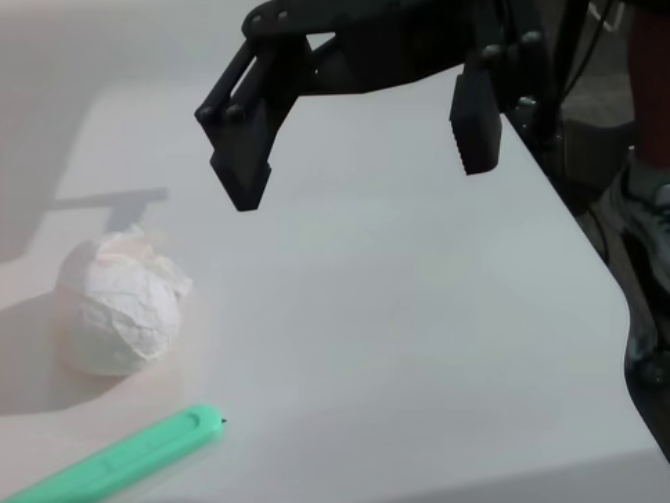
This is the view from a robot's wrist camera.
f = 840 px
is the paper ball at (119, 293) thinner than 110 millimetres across yes
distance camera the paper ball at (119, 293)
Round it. Depth: 31 centimetres.
